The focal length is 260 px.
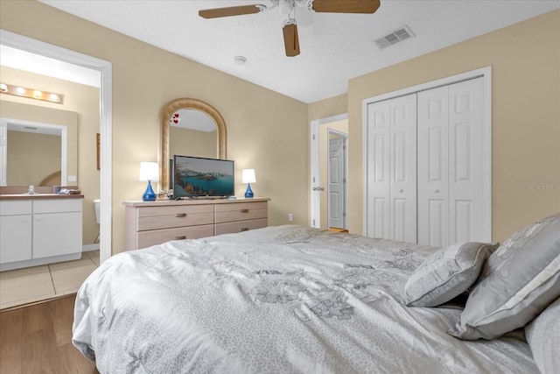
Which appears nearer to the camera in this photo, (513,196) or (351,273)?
(351,273)

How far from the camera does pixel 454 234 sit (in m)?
2.96

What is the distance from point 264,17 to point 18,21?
2107 mm

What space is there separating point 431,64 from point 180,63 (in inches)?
120

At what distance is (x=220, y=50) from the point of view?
3047 mm

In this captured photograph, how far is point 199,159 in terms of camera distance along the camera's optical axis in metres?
3.21

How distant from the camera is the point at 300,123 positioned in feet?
15.9

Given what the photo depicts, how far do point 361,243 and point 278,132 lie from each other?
120 inches

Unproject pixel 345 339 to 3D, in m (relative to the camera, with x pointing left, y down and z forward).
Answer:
(-0.16, 0.37, 0.63)

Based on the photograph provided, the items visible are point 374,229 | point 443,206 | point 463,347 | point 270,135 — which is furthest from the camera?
point 270,135

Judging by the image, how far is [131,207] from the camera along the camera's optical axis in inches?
101

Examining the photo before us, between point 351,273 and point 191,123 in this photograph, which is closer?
point 351,273

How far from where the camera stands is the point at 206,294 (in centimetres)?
86

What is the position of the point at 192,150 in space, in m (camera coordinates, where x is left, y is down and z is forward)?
(1.11, -0.46, 3.29)

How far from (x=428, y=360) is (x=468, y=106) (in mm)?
3161

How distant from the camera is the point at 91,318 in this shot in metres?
1.20

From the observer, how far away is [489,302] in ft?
2.18

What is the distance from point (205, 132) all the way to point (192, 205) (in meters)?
1.13

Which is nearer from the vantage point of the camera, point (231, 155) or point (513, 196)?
point (513, 196)

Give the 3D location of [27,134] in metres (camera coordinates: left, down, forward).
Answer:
(3.49, -0.73, 3.61)

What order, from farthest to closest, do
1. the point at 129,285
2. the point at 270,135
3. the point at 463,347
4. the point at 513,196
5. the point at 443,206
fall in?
the point at 270,135 > the point at 443,206 > the point at 513,196 > the point at 129,285 > the point at 463,347

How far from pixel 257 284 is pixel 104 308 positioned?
2.01 feet

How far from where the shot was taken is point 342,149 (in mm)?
5938
